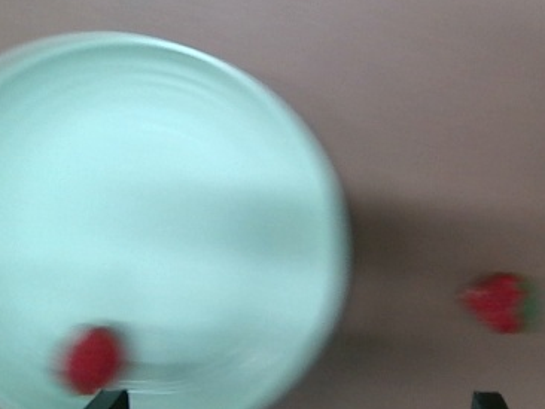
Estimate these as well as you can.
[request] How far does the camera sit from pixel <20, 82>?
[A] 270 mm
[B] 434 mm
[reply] [A] 270 mm
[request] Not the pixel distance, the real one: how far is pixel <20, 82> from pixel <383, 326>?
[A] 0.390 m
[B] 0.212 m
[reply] [B] 0.212 m
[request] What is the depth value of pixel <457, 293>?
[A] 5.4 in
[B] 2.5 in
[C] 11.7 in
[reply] [C] 11.7 in
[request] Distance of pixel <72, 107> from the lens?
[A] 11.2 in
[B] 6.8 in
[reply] [A] 11.2 in
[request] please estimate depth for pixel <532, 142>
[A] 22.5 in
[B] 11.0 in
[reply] [B] 11.0 in
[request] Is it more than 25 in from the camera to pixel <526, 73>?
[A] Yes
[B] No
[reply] [B] No
